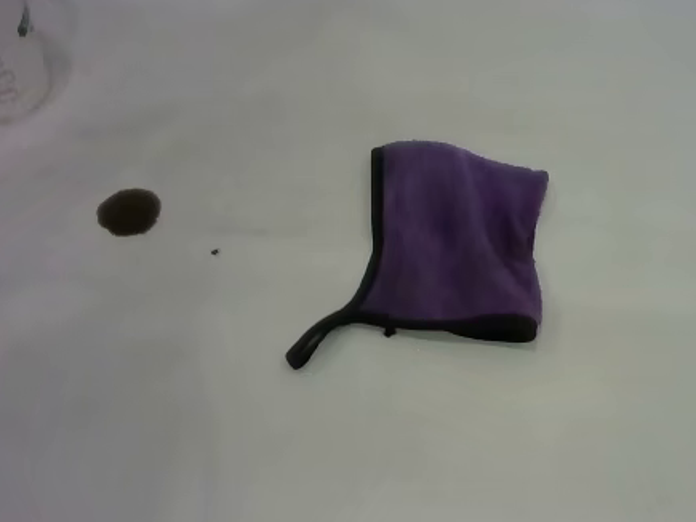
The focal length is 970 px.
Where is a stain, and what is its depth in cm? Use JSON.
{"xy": [128, 213], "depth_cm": 58.5}
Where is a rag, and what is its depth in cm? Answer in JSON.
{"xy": [458, 244], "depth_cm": 56.9}
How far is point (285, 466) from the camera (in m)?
0.502
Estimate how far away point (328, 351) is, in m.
0.539
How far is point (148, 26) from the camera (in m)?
0.670
